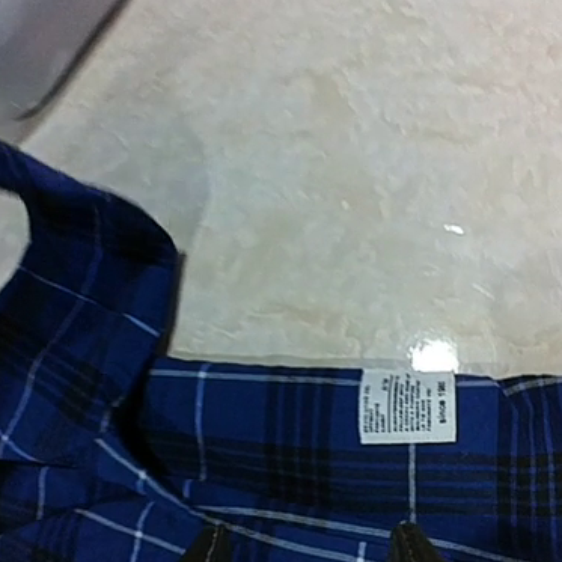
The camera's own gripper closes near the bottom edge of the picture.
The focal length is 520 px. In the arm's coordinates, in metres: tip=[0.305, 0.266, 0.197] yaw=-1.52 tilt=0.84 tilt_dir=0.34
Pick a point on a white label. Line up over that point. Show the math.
White label: pixel (409, 407)
Going straight down, the gripper lands at: (409, 498)
Offset right in the image ≈ 0.002 m
Offset up in the image ≈ 0.047 m
Image right, in the arm's axes = (cos(yaw), sin(yaw)) = (cos(-1.52), sin(-1.52)) = (0.051, -0.999)
Image up, in the arm's axes = (-sin(yaw), cos(yaw)) = (0.999, 0.051)
Move = offset right · image right + offset up · image up = 0.002 · (0.051, -0.999) + 0.047 · (0.999, 0.051) = (0.047, 0.000) m
Target = tip + move = (0.305, 0.266) + (0.047, 0.000) = (0.352, 0.266) m
Length of the move = √(0.047² + 0.000²) = 0.047 m
Lined up before the move (within 0.02 m)? 0.047 ≥ 0.02, so no
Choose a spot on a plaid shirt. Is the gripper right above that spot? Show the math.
Plaid shirt: pixel (70, 455)
Going straight down, the gripper lands at: (409, 498)
Offset right in the image ≈ -0.208 m
Offset up in the image ≈ 0.023 m
Image right, in the arm's axes = (cos(yaw), sin(yaw)) = (cos(-1.52), sin(-1.52)) = (0.051, -0.999)
Image up, in the arm's axes = (-sin(yaw), cos(yaw)) = (0.999, 0.051)
Move = offset right · image right + offset up · image up = -0.208 · (0.051, -0.999) + 0.023 · (0.999, 0.051) = (0.012, 0.209) m
Target = tip + move = (0.305, 0.266) + (0.012, 0.209) = (0.317, 0.475) m
Length of the move = √(0.012² + 0.209²) = 0.209 m
Lined up (within 0.02 m)? 0.209 ≥ 0.02, so no
